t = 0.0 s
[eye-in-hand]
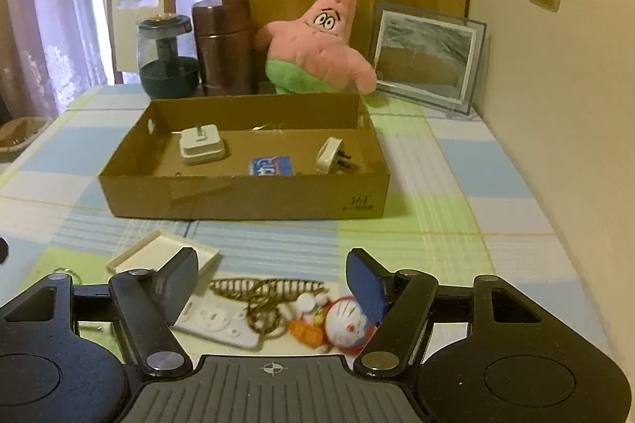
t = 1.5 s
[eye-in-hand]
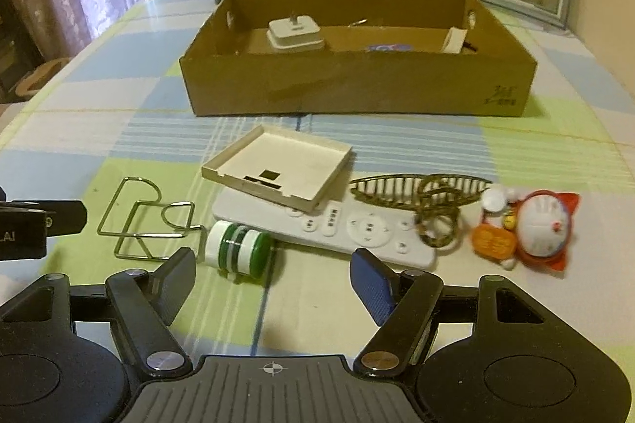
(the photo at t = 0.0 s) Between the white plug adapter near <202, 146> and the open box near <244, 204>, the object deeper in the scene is the white plug adapter.
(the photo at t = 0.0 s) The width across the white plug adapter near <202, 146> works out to 6.1 cm.
